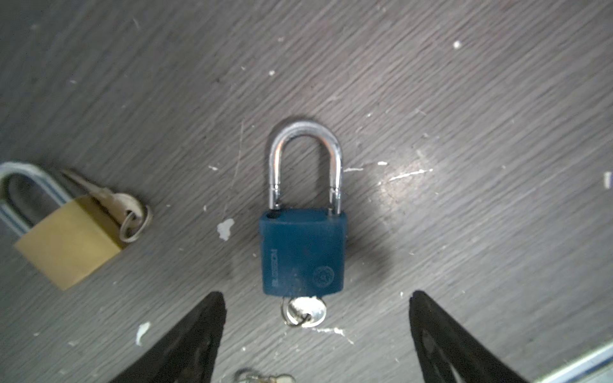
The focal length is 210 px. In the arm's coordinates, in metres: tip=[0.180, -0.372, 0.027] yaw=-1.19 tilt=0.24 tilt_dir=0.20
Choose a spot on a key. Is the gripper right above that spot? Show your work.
Key: pixel (306, 311)
Spot straight below the gripper: (312, 301)
Error right in the picture ≈ -0.003 m
Error up in the picture ≈ -0.019 m
Picture right, in the arm's axes = (cos(yaw), sin(yaw)) = (cos(-1.19), sin(-1.19)) = (0.372, -0.928)
Picture up, in the arm's axes = (-sin(yaw), cos(yaw)) = (0.928, 0.372)
Move = error right × picture right + error up × picture up = -0.003 × (0.372, -0.928) + (-0.019) × (0.928, 0.372) = (-0.019, -0.004) m
Target = tip + move = (0.180, -0.372) + (-0.019, -0.004) = (0.161, -0.376) m
Length of the move = √((-0.019)² + (-0.004)²) = 0.019 m
Lined up (within 0.02 m)? 0.019 < 0.02, so yes
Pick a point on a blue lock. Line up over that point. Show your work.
Blue lock: pixel (302, 254)
Spot straight below the gripper: (312, 301)
Error right in the picture ≈ -0.005 m
Error up in the picture ≈ 0.022 m
Picture right, in the arm's axes = (cos(yaw), sin(yaw)) = (cos(-1.19), sin(-1.19)) = (0.372, -0.928)
Picture up, in the arm's axes = (-sin(yaw), cos(yaw)) = (0.928, 0.372)
Move = error right × picture right + error up × picture up = -0.005 × (0.372, -0.928) + 0.022 × (0.928, 0.372) = (0.019, 0.013) m
Target = tip + move = (0.180, -0.372) + (0.019, 0.013) = (0.199, -0.359) m
Length of the move = √(0.019² + 0.013²) = 0.023 m
Lined up to begin with (within 0.02 m)? 0.023 ≥ 0.02, so no
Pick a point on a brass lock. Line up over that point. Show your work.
Brass lock: pixel (69, 242)
Spot straight below the gripper: (312, 301)
Error right in the picture ≈ -0.102 m
Error up in the picture ≈ 0.028 m
Picture right, in the arm's axes = (cos(yaw), sin(yaw)) = (cos(-1.19), sin(-1.19)) = (0.372, -0.928)
Picture up, in the arm's axes = (-sin(yaw), cos(yaw)) = (0.928, 0.372)
Move = error right × picture right + error up × picture up = -0.102 × (0.372, -0.928) + 0.028 × (0.928, 0.372) = (-0.012, 0.105) m
Target = tip + move = (0.180, -0.372) + (-0.012, 0.105) = (0.168, -0.267) m
Length of the move = √((-0.012)² + 0.105²) = 0.106 m
Lined up to begin with (within 0.02 m)? 0.106 ≥ 0.02, so no
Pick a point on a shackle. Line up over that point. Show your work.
Shackle: pixel (305, 132)
Spot straight below the gripper: (312, 301)
Error right in the picture ≈ -0.004 m
Error up in the picture ≈ 0.069 m
Picture right, in the arm's axes = (cos(yaw), sin(yaw)) = (cos(-1.19), sin(-1.19)) = (0.372, -0.928)
Picture up, in the arm's axes = (-sin(yaw), cos(yaw)) = (0.928, 0.372)
Move = error right × picture right + error up × picture up = -0.004 × (0.372, -0.928) + 0.069 × (0.928, 0.372) = (0.063, 0.029) m
Target = tip + move = (0.180, -0.372) + (0.063, 0.029) = (0.243, -0.343) m
Length of the move = √(0.063² + 0.029²) = 0.069 m
Lined up to begin with (within 0.02 m)? 0.069 ≥ 0.02, so no
